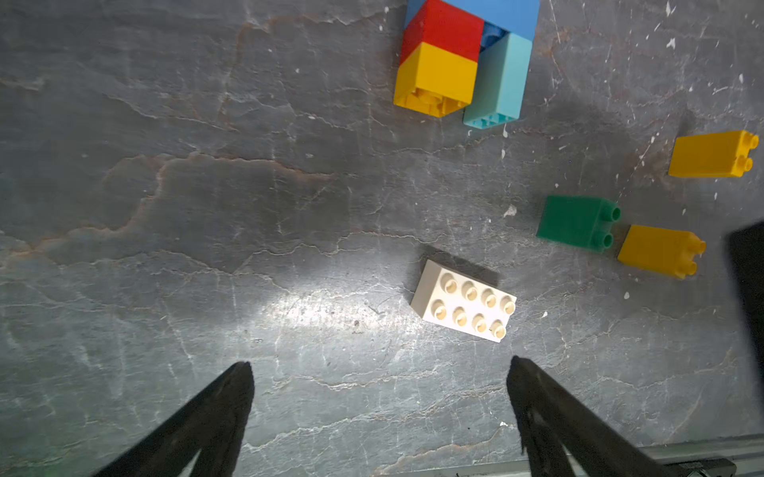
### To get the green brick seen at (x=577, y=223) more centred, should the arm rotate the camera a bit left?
no

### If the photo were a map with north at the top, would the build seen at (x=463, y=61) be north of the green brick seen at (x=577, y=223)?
yes

